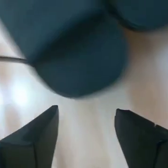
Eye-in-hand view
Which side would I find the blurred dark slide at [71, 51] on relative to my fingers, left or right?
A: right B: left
B
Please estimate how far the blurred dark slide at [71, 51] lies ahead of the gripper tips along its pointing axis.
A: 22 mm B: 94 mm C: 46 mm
C
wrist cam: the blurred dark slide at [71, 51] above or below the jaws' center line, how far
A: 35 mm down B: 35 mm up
B
